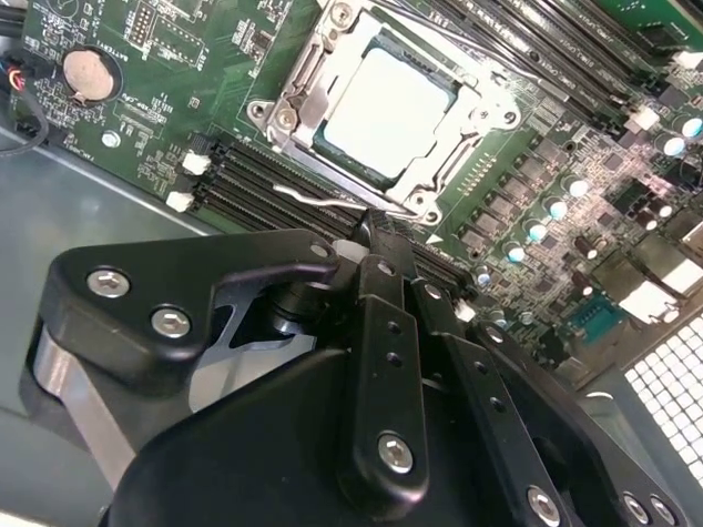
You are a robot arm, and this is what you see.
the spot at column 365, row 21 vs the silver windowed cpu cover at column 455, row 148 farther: the silver windowed cpu cover at column 455, row 148
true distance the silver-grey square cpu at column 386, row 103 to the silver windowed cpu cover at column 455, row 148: 37 millimetres
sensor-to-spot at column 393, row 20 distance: 169 millimetres
